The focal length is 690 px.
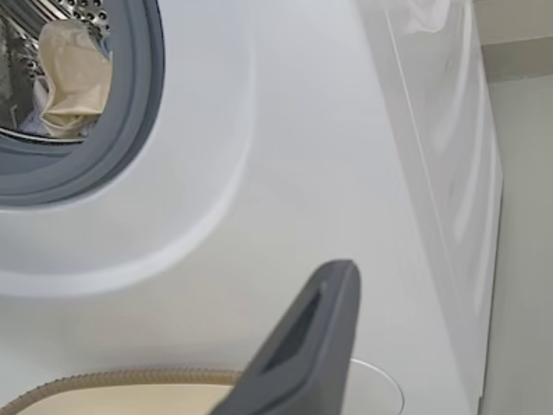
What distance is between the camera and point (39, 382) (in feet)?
2.208

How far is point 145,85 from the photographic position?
0.465 m

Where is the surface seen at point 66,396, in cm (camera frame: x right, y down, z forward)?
(-16.3, 15.3, 62.8)

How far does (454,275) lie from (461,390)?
91 millimetres

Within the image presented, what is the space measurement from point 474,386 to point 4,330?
38.8cm

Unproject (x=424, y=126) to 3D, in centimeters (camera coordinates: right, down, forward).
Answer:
(10.3, -5.7, 47.5)

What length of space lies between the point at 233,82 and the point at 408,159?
11.9 cm

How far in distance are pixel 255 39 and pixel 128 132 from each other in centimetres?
13.0

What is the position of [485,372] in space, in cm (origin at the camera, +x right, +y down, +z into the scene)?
(19.5, 15.9, 62.9)

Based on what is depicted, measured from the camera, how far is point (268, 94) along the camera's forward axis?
420 millimetres

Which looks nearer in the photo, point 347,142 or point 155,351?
point 347,142

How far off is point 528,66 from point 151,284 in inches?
30.01

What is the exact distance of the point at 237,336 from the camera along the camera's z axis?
0.561 metres

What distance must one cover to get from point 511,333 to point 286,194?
1.060 ft

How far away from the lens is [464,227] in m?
0.577

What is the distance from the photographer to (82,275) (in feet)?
1.926

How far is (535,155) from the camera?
2.972 feet

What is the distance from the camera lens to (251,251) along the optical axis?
50.1 cm

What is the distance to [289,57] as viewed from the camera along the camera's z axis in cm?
40.1
